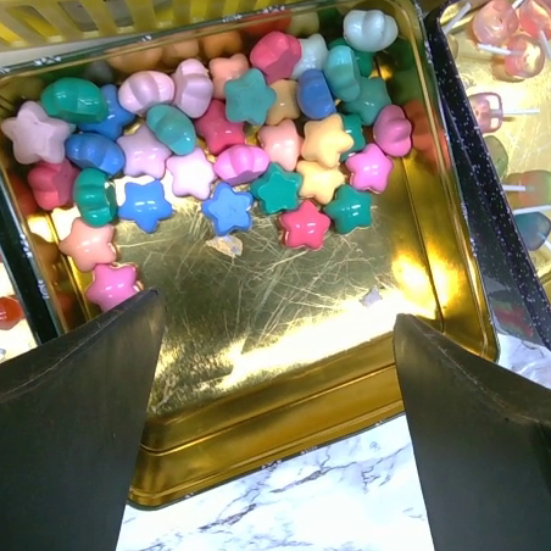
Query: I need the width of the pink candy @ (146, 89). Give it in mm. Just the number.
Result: 15
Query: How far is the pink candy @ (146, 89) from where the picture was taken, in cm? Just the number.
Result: 19.7
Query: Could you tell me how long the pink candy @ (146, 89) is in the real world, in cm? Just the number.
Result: 2.3
